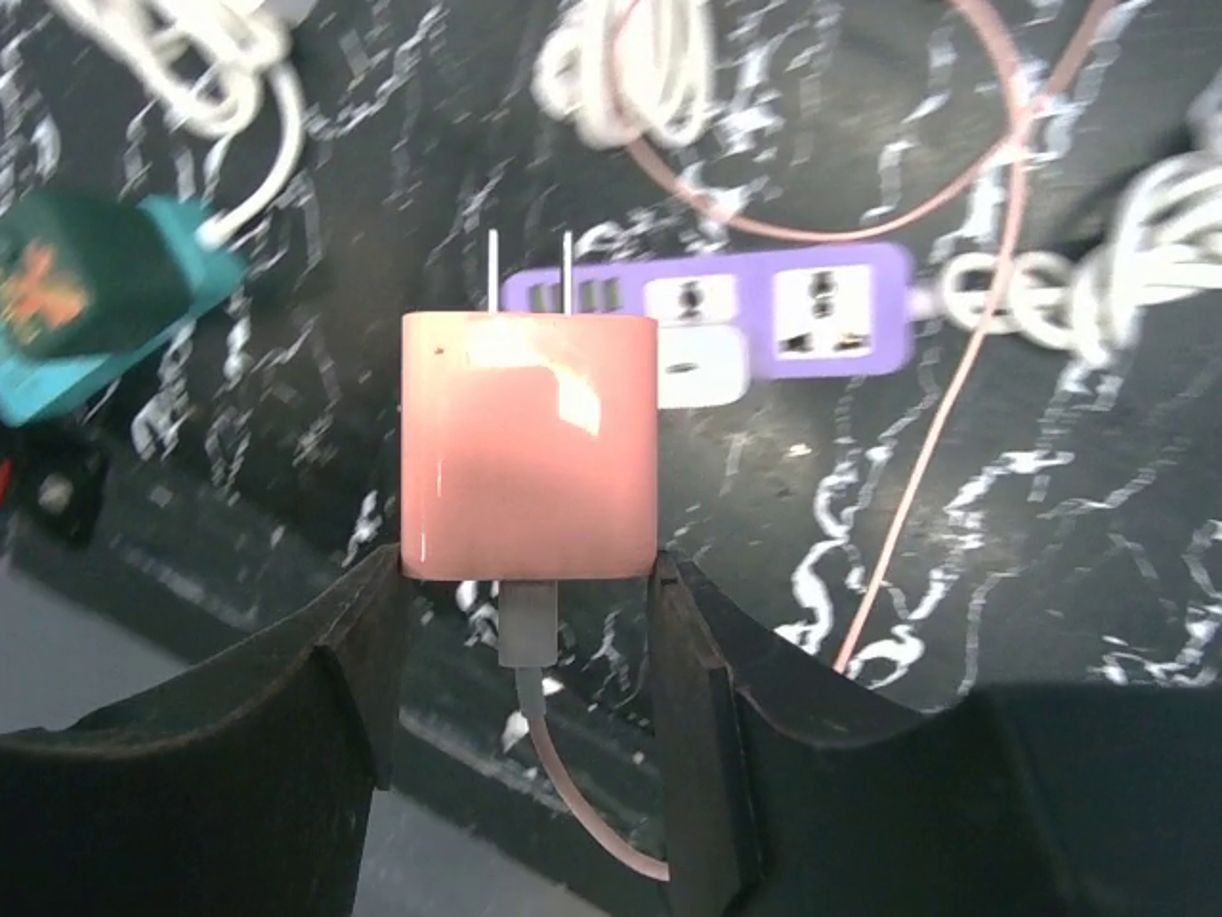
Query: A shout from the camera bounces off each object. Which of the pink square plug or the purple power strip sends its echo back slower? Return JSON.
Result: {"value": "the purple power strip"}
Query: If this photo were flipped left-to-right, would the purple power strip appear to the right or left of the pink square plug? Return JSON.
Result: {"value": "left"}
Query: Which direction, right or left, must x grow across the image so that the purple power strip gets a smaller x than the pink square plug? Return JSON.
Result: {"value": "left"}
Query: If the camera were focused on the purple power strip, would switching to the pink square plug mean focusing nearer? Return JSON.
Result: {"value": "yes"}
